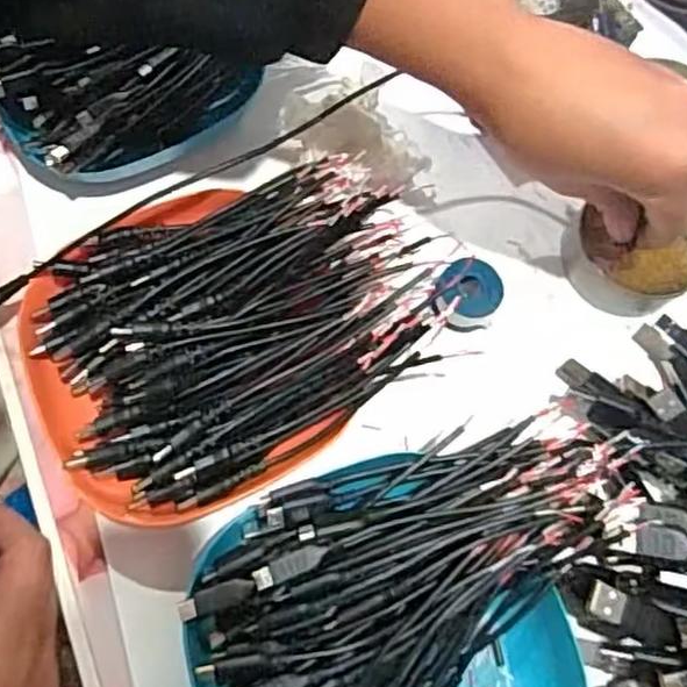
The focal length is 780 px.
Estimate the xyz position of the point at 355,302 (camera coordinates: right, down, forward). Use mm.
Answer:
(5, -19, 351)

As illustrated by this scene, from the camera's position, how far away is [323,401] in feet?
1.119

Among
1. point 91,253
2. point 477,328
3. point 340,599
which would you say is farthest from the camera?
point 477,328

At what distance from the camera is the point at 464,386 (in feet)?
1.264

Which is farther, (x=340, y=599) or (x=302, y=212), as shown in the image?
(x=302, y=212)

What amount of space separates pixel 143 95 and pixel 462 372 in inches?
8.39

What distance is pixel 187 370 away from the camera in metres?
0.334

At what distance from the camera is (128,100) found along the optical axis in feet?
1.251

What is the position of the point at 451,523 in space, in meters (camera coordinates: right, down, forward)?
(0.042, 0.069, 0.324)

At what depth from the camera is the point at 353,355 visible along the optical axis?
341mm

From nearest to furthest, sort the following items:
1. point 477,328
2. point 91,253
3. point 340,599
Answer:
point 340,599 < point 91,253 < point 477,328

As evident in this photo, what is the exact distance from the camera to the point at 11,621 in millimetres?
304

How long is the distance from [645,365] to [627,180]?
5.02 inches

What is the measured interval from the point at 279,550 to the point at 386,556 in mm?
42

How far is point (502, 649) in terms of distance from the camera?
0.348 metres

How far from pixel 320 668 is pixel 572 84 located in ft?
0.795

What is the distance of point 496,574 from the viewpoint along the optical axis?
0.327 m

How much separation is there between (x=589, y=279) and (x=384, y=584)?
0.188 m

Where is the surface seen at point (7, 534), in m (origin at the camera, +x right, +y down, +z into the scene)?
(-0.139, 0.077, 0.331)

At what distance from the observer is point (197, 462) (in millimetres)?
329

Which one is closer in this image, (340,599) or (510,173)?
(340,599)

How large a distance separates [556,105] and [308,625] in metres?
0.221

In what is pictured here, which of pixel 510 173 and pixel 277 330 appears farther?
pixel 510 173
